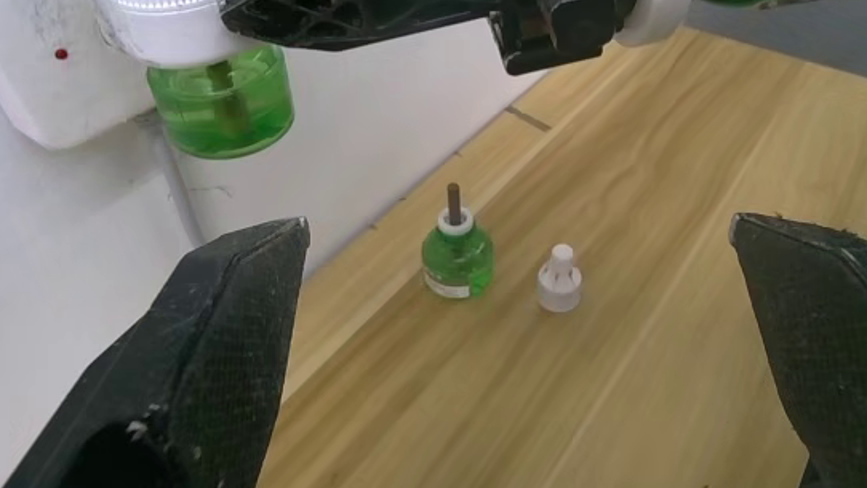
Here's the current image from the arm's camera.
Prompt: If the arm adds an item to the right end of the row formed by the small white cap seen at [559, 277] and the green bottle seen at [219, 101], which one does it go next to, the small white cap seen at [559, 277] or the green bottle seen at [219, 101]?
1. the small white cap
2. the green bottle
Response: 1

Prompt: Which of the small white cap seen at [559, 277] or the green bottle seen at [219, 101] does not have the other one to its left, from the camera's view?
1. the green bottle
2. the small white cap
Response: 1

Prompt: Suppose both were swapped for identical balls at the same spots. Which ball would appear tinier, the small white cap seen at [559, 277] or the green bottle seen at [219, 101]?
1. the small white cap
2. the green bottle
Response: 1

